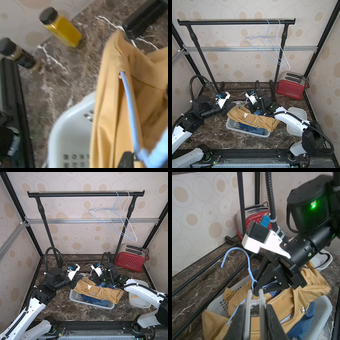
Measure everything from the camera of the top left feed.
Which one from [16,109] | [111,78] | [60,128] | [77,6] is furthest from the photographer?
[77,6]

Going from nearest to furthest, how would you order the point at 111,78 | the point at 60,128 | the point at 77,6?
the point at 111,78, the point at 60,128, the point at 77,6

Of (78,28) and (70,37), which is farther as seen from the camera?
(78,28)

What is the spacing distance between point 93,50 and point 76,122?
225 millimetres

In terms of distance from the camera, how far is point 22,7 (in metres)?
0.606

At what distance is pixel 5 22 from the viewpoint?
2.051 ft

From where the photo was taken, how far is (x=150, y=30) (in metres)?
0.392

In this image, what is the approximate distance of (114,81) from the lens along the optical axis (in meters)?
0.174

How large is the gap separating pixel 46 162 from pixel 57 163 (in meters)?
0.162

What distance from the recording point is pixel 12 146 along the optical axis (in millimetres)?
468

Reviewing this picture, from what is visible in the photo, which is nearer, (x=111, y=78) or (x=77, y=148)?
(x=111, y=78)

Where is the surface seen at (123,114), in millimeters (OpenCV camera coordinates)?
(37, 27, 173)

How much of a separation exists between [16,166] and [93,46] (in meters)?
0.288

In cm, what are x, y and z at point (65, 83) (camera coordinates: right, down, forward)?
(-3.9, -0.3, 48.5)

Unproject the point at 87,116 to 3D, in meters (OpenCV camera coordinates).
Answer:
(0.009, 0.045, 0.295)

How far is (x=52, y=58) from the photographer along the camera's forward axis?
0.559 meters

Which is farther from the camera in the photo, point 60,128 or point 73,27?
point 73,27

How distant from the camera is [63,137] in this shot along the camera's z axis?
0.962 feet

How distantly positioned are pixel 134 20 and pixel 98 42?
12.3 centimetres

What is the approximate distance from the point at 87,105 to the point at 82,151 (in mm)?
70

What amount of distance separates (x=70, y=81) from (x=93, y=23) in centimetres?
17.1

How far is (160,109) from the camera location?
7.85 inches

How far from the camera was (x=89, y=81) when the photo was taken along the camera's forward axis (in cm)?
44.1
